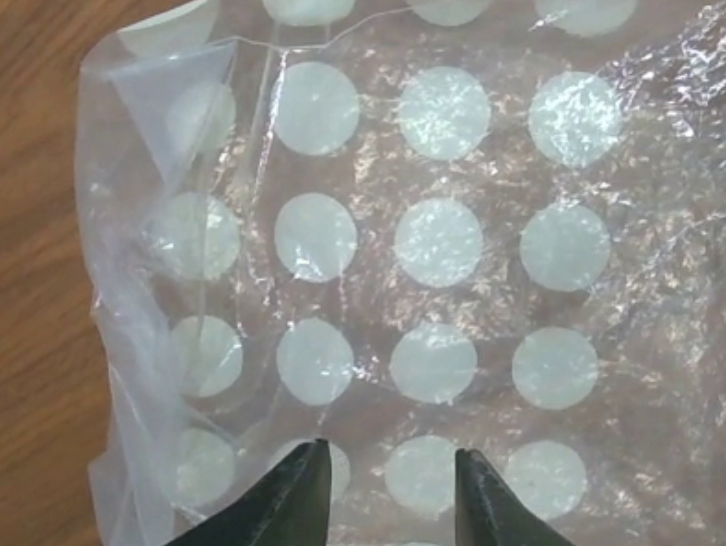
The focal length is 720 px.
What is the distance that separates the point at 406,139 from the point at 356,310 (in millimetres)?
59

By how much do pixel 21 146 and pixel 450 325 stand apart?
0.16 m

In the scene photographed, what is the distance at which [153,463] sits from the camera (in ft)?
0.86

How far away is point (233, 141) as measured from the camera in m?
0.25

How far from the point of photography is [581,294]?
0.24 meters

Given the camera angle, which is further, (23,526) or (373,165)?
(23,526)

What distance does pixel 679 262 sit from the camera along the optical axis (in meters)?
0.23

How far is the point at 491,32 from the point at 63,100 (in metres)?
0.14

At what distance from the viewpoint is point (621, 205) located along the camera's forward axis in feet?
0.77

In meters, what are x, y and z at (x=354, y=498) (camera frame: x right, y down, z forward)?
(-0.003, 0.082, 0.256)

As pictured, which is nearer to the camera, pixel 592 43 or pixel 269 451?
pixel 592 43

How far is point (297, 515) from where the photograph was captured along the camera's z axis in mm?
119

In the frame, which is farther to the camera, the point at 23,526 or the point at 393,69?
the point at 23,526

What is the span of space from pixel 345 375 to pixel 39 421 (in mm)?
113

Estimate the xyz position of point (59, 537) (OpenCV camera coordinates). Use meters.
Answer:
(-0.113, 0.099, 0.270)

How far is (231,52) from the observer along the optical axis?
244 millimetres

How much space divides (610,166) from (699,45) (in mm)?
46

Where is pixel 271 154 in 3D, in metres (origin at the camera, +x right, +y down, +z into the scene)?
(-0.029, -0.039, 0.246)

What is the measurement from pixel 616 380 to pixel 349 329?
0.10 metres

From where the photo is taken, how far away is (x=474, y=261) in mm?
242

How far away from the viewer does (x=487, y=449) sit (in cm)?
24.8
